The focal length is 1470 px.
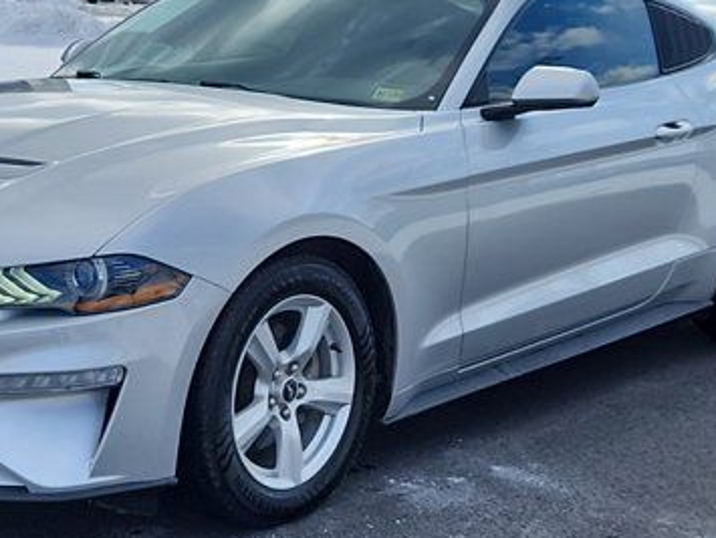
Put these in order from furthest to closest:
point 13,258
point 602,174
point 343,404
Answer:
point 602,174
point 343,404
point 13,258

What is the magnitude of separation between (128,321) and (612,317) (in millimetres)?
2274

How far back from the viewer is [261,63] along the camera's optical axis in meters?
4.79

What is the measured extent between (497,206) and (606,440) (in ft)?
2.91

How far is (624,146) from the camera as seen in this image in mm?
5093

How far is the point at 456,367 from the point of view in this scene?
4452 mm

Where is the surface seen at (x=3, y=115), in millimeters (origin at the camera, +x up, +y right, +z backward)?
(446, -1030, -4208)

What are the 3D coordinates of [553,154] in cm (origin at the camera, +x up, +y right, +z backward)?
(37, 62, -473)

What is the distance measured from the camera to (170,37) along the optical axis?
520 centimetres

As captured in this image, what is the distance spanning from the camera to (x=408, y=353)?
167 inches

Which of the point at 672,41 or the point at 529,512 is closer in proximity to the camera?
the point at 529,512

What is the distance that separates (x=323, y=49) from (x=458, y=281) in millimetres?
936

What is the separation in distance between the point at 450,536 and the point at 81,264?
125cm

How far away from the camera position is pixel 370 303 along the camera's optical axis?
164 inches

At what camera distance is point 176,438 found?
3.53 m

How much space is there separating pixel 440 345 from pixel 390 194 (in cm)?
52

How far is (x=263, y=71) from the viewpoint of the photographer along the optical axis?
4739 mm

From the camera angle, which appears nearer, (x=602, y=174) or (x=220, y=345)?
(x=220, y=345)

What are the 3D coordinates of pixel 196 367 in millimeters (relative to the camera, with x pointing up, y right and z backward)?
(-242, -394, -3575)

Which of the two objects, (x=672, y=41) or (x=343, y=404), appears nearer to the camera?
(x=343, y=404)

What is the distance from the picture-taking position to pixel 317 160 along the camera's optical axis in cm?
394

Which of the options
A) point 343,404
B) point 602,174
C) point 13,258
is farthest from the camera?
point 602,174

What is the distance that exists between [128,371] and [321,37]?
5.81 ft
